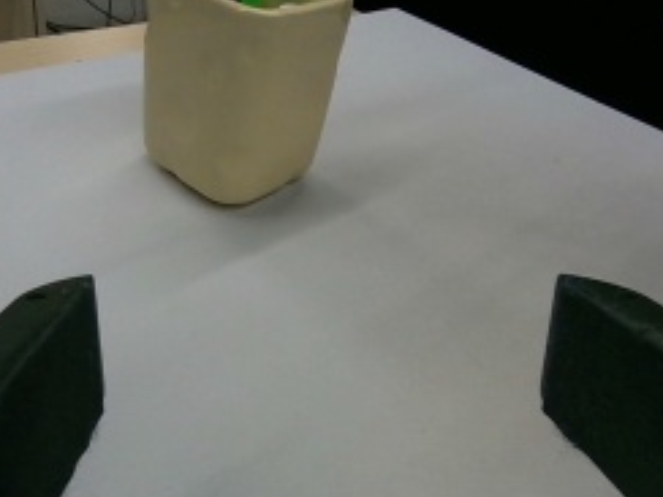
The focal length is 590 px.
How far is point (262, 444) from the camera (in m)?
0.22
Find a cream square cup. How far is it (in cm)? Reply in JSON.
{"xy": [243, 71], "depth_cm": 26.9}
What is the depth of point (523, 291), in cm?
31.9
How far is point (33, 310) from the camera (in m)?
0.08
